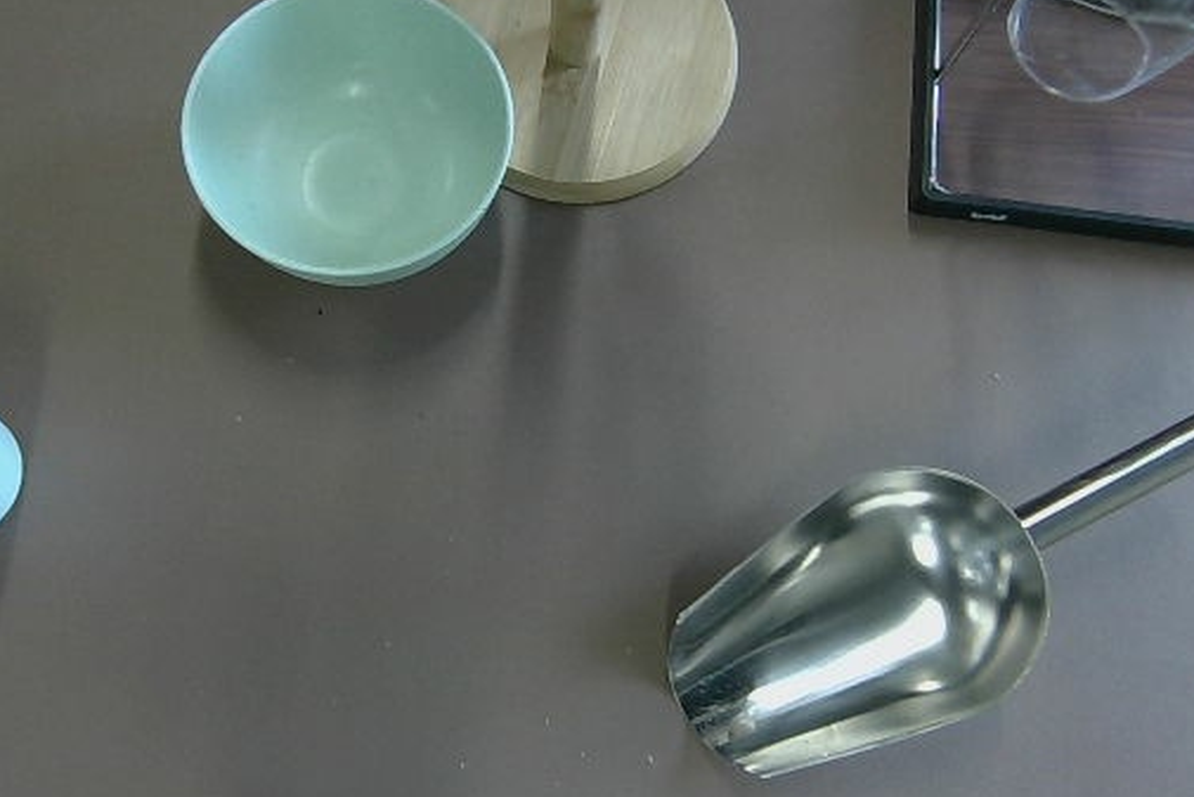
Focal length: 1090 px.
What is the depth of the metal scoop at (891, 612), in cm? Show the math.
True size ≈ 22.1 cm
Edges: (704, 738), (1168, 428)
Apparent size = √((1168 - 704)² + (738 - 428)²) = 558 px
Depth = focal length × true size / apparent size = 1090 × 22.1 / 558 = 43.2 cm
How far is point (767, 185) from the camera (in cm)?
50.8
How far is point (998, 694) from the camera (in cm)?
41.9
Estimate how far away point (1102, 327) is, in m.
0.495
